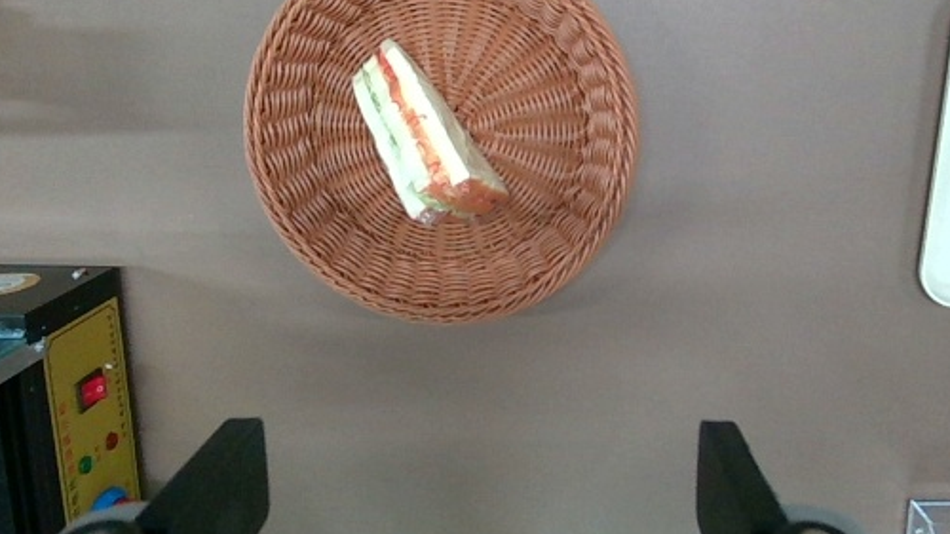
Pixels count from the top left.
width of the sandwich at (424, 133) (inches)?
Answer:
approximately 2.3 inches
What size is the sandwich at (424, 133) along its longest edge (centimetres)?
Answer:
approximately 14.1 centimetres
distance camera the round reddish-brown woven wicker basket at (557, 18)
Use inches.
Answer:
approximately 21.6 inches
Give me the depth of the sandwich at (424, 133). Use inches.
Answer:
approximately 19.7 inches
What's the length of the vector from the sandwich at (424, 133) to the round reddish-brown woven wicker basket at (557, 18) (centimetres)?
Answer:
approximately 13.7 centimetres
